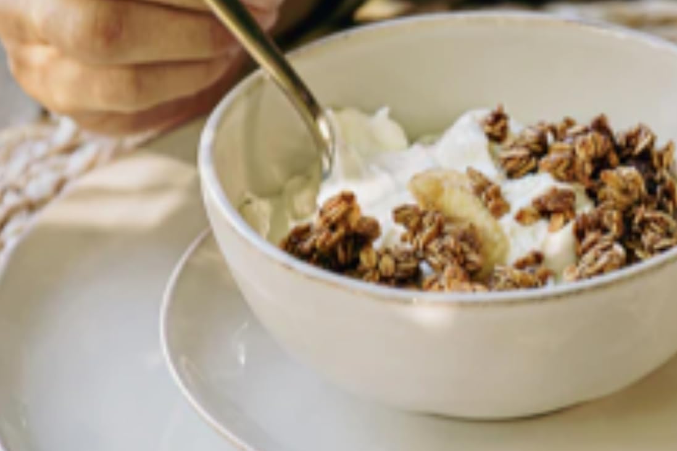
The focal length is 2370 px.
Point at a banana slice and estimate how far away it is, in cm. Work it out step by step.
Pixel: (461, 210)
Edge pixels: (421, 170), (507, 255)
Span in pixels = sqrt((507 - 421)^2 + (255 - 170)^2) = 121 px
Actual span ≈ 3.2 cm
Depth = focal length * actual span / span in pixels = 2370 * 3.2 / 121 = 62.7 cm
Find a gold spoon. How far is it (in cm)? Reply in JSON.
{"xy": [234, 16], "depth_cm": 66.5}
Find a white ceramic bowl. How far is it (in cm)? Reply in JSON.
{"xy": [511, 322], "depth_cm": 55.6}
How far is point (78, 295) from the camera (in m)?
0.66
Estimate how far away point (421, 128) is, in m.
0.70
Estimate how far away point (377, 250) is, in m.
0.61
